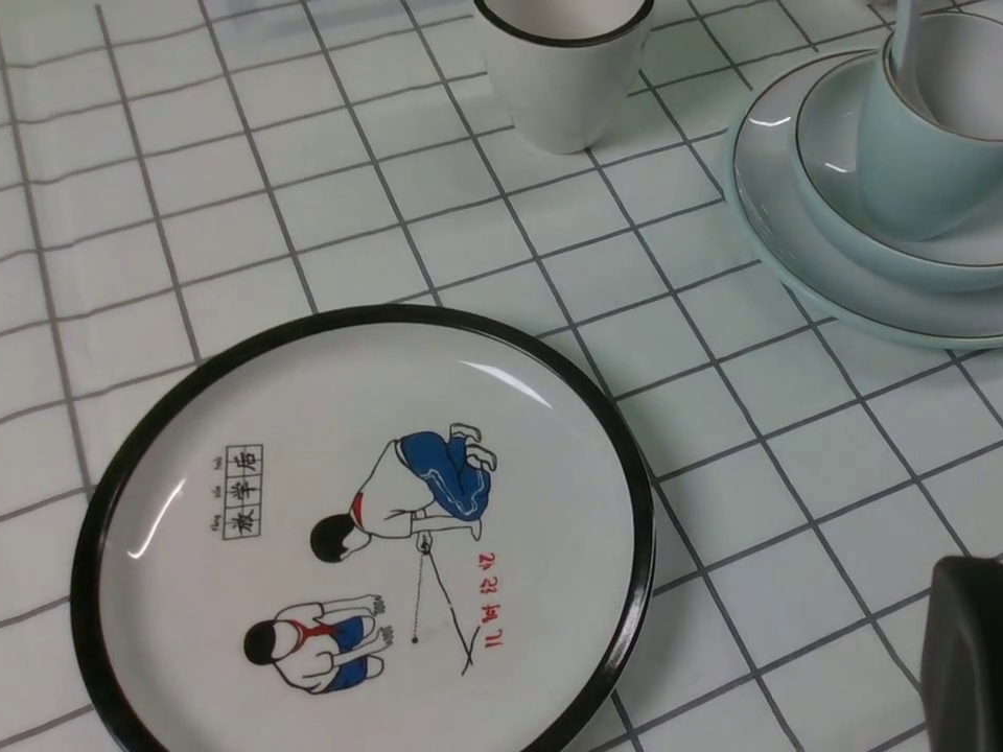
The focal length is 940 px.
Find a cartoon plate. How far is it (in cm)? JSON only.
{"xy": [283, 418], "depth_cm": 35.2}
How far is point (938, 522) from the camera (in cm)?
36.1
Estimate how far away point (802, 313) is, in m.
0.408
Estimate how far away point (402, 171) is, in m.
0.432
